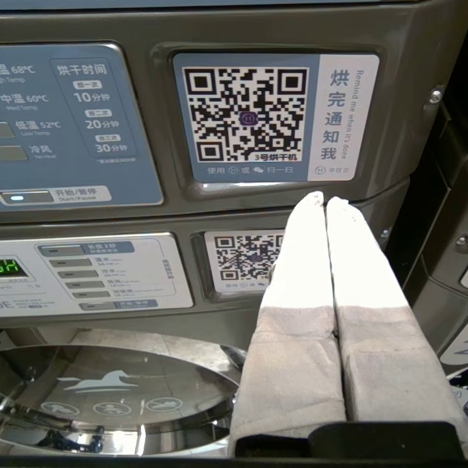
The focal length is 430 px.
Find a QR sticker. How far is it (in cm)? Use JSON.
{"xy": [246, 99], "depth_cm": 21.9}
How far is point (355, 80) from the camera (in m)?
0.215
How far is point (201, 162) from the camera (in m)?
0.249
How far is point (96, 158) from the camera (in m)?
0.235
